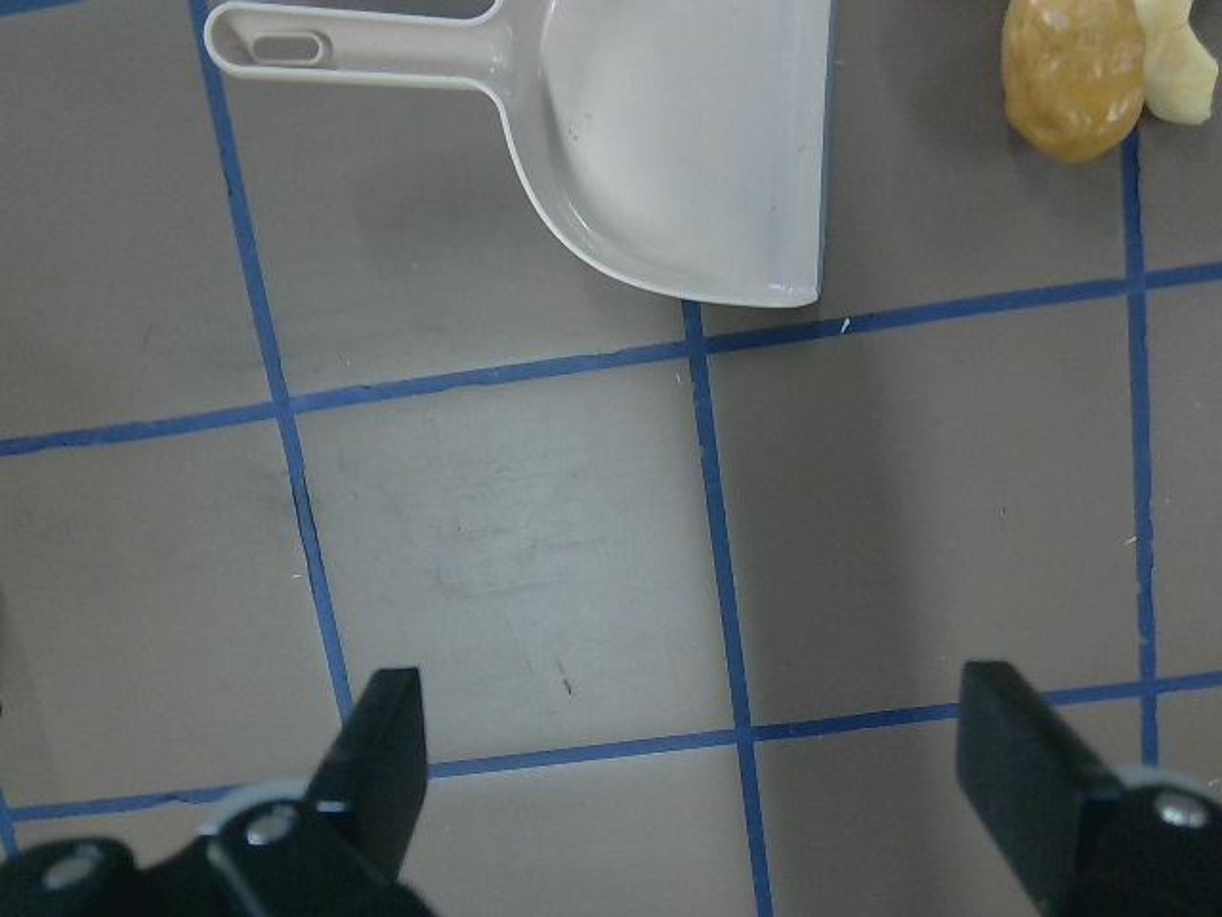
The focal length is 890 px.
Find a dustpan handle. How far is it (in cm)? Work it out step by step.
Position in the image: (252, 39)
Edge pixels: (207, 45), (508, 45)
Size in pixels = 508 - 207 = 301 px
Real size ≈ 13.7 cm
Depth = focal length · real size / size in pixels = 890 · 13.7 / 301 = 40.5 cm
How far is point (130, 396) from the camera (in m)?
0.513
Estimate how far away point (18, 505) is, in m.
0.529
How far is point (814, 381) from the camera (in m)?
0.498
